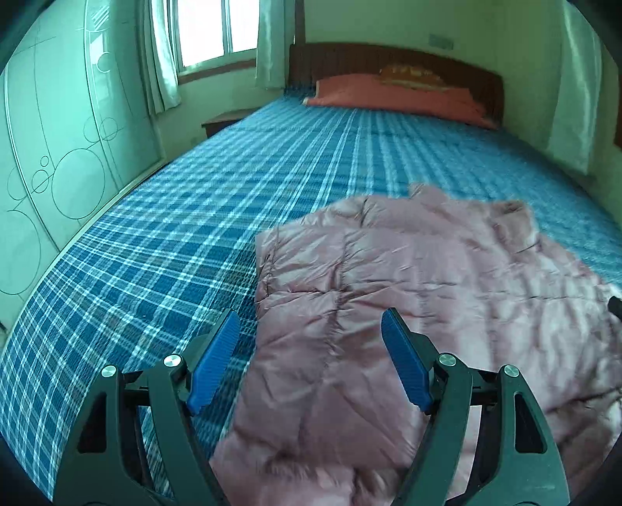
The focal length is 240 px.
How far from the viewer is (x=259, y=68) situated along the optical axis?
115.6 cm

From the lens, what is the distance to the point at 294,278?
0.552 ft

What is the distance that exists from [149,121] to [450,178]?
2.388 meters

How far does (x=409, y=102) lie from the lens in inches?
34.99

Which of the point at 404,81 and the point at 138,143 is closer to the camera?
the point at 404,81

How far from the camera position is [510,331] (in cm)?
13.6

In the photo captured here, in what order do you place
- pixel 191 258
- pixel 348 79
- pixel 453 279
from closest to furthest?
pixel 453 279, pixel 191 258, pixel 348 79

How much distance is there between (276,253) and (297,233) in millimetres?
34

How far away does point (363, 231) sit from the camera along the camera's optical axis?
214 mm

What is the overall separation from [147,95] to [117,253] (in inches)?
84.49

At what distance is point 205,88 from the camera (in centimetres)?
141.6

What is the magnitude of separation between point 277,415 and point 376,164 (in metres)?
0.415

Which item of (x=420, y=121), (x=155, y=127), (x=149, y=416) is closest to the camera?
(x=149, y=416)

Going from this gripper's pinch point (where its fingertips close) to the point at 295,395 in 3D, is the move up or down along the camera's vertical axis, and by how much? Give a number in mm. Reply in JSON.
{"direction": "down", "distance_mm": 41}

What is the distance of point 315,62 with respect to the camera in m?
1.169

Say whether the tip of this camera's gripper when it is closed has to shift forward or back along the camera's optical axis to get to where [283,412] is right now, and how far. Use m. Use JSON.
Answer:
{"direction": "back", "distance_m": 0.026}

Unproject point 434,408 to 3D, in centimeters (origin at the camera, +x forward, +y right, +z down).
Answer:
(5.6, 3.8, 4.8)

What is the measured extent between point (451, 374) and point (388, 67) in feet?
4.666

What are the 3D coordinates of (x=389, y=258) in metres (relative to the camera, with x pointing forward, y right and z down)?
(0.190, 0.063, 0.004)

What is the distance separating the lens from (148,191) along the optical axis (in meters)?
0.373

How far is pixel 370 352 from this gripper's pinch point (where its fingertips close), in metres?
0.043

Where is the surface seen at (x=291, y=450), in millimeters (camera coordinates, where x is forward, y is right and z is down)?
(91, -10, 100)

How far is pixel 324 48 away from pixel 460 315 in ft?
5.427

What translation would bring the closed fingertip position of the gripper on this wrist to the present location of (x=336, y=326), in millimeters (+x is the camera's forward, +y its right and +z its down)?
(13, 15, 10)

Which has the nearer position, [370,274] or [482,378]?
[482,378]

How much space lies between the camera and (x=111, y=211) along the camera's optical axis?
329 millimetres
